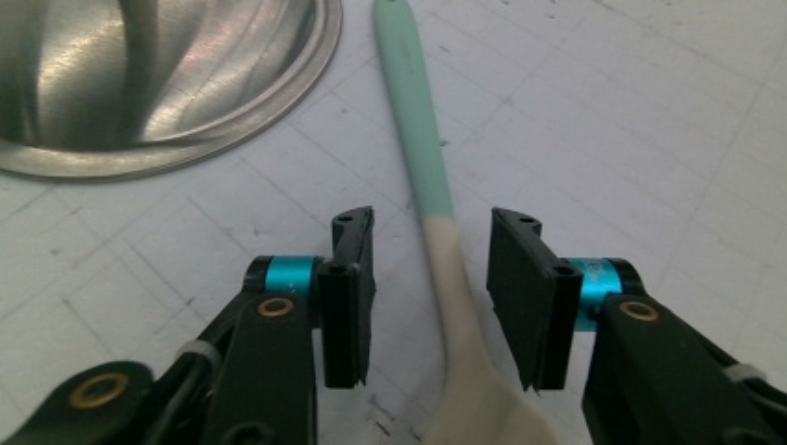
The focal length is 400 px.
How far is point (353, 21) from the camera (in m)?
0.157
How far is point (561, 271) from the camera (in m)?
0.071
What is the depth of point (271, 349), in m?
0.056
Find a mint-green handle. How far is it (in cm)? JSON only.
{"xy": [398, 36], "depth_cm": 15.2}
